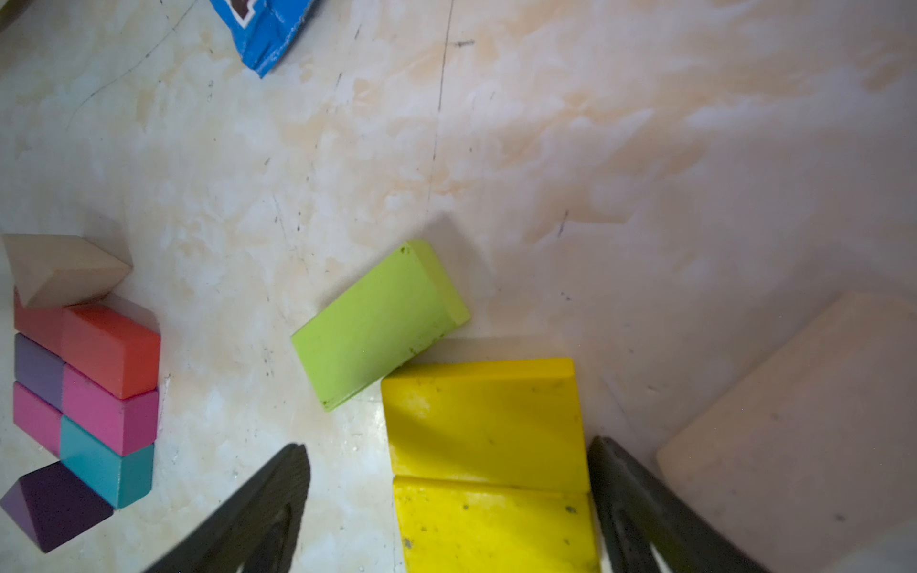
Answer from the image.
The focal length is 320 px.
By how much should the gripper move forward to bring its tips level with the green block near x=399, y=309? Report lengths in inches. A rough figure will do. 1
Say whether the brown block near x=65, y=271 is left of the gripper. Yep.
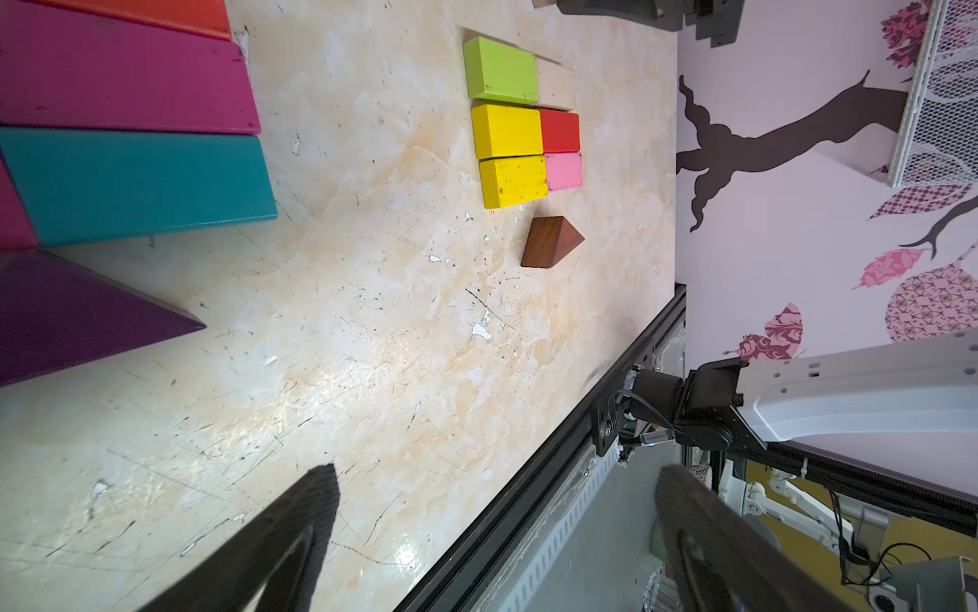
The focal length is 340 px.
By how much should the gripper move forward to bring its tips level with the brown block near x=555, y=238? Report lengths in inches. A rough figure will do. 8
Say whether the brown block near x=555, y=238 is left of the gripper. Nope.
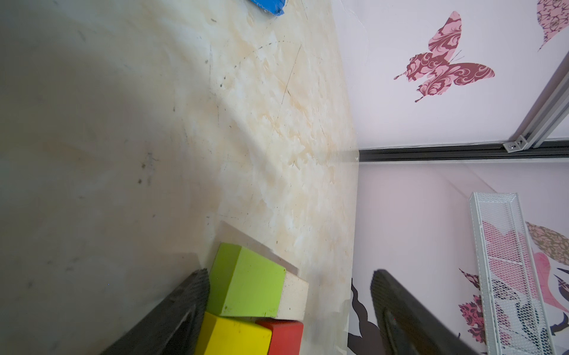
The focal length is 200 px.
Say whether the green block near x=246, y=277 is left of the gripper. Yep.
